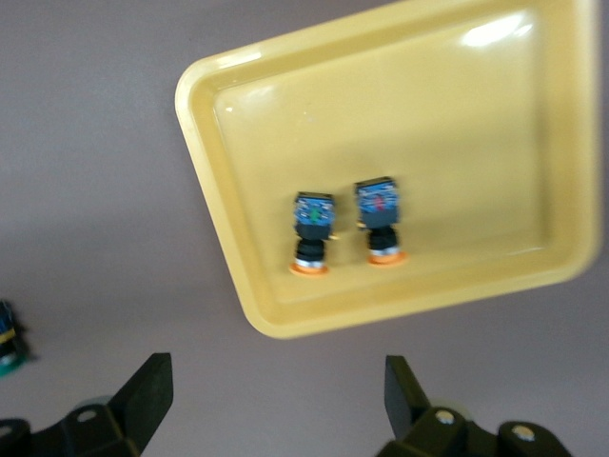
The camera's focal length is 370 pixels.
Which one's further back, point [232, 127] or point [108, 300]?
point [108, 300]
Point [29, 284] vs point [124, 110]: is the first one nearer the camera? Return a boolean.
false
need distance point [479, 340] to point [108, 300]
Report lengths in inches. No need to be exact. Number only.
16
